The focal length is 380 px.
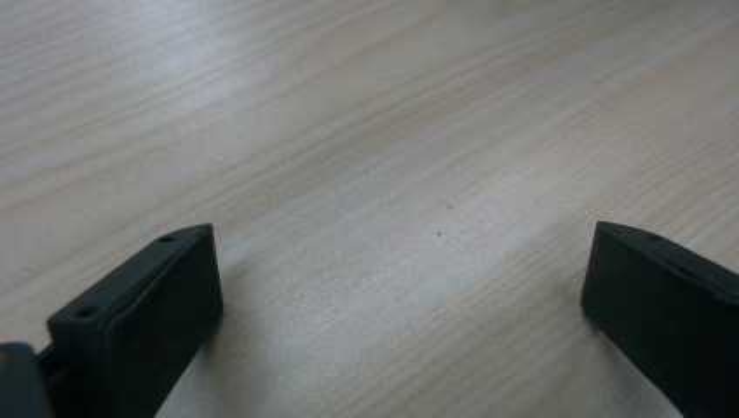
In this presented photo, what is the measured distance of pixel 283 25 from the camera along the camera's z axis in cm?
18.0

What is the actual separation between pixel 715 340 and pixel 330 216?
0.340 feet

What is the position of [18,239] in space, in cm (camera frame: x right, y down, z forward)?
(-12.2, 1.0, 13.0)

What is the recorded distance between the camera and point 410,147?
0.149m

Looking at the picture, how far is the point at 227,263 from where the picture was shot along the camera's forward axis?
4.98 inches

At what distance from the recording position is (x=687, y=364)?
0.227 feet

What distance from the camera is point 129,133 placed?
0.150 m

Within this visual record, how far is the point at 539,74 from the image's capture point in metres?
0.167

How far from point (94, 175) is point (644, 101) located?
0.737 feet

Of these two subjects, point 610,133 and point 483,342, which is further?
point 610,133

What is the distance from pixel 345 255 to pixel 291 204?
0.091 feet

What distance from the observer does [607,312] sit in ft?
0.290

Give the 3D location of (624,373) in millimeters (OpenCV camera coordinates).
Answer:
(76, 49, 112)

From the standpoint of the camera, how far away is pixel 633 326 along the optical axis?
3.19 inches

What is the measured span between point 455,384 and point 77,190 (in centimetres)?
14.8

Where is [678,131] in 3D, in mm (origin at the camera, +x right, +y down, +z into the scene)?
(127, -32, 154)

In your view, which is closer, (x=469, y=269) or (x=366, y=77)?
(x=469, y=269)

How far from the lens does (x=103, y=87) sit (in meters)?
0.161

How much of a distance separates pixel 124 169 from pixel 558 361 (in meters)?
0.165

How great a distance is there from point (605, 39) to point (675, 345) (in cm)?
16.1
